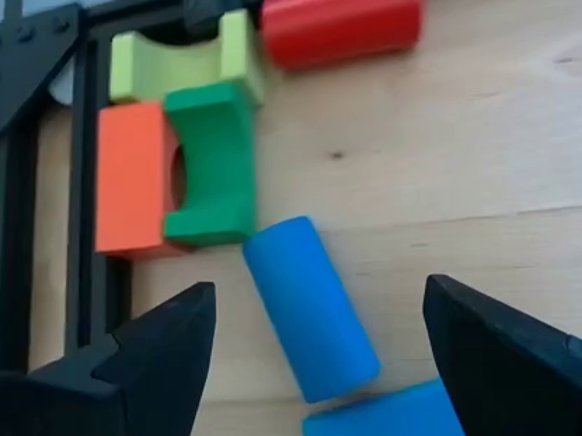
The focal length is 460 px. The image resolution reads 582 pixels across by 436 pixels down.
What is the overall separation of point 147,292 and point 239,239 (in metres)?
0.05

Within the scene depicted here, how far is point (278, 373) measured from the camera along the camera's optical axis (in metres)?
0.19

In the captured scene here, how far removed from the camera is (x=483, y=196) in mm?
183

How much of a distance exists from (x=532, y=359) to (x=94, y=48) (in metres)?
0.22

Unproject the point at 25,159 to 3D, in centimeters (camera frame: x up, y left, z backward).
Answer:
(3.0, 13.4, -21.9)

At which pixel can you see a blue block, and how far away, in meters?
[384,426], 0.159 meters

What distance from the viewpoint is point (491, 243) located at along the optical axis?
179 mm

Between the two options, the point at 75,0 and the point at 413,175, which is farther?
the point at 75,0

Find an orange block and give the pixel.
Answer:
[131, 174]

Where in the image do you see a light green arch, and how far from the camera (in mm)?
[183,60], 197 mm

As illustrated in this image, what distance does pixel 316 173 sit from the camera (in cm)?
19.9

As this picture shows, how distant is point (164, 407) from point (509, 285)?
0.15 metres

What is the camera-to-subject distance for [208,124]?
0.625ft

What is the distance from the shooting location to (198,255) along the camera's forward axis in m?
0.20

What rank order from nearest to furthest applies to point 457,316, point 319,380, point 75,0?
point 457,316
point 319,380
point 75,0

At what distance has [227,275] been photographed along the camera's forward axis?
0.20 meters

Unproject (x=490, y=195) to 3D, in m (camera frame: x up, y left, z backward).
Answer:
(0.009, -0.078, -0.183)

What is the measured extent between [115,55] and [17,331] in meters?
0.14

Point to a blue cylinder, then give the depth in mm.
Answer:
(310,307), 162 mm

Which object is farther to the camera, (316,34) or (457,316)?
(316,34)

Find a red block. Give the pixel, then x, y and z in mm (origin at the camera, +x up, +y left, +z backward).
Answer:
[342, 14], at (80, -20, -181)

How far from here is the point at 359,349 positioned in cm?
15.8
